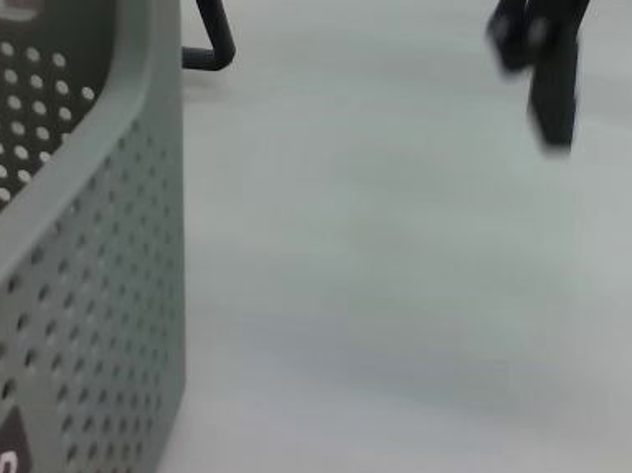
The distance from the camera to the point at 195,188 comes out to 50.2 cm.
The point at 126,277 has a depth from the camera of 27.7 cm.
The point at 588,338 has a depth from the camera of 42.1 cm.
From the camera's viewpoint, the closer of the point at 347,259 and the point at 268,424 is the point at 268,424.
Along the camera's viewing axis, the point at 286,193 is 50.1 cm out.
